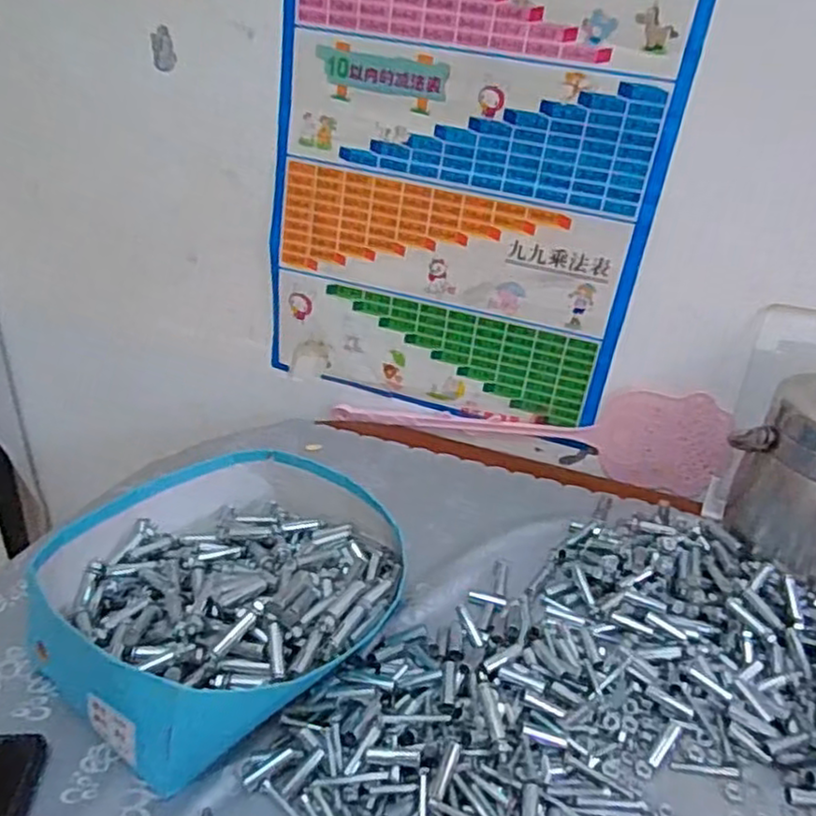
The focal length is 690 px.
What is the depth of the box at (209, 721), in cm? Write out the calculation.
Edge pixels: (69, 705), (350, 478)
True span ≈ 32.4 cm
Apparent span = sqrt((350 - 69)^2 + (705 - 478)^2) = 361 px
Distance = focal length * true span / apparent span = 690 * 32.4 / 361 = 61.9 cm
